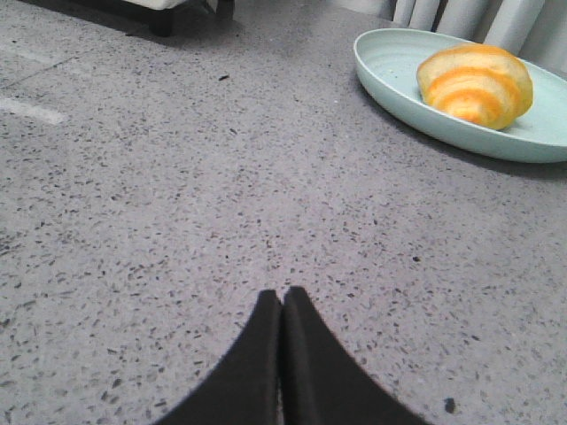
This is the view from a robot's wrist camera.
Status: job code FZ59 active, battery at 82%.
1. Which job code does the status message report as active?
The active job code is FZ59.
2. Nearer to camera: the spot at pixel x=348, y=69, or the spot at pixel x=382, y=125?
spot at pixel x=382, y=125
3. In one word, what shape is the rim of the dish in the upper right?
Round
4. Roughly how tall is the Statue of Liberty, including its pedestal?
It stands about 93 metres tall from the ground to the tip of the torch.
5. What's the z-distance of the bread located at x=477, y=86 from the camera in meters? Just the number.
0.302
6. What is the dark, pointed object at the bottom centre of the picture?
The gripper's fingers
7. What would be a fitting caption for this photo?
A golden bread roll sits on a pale green plate on a speckled grey surface.
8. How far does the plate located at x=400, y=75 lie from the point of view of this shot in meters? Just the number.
0.393
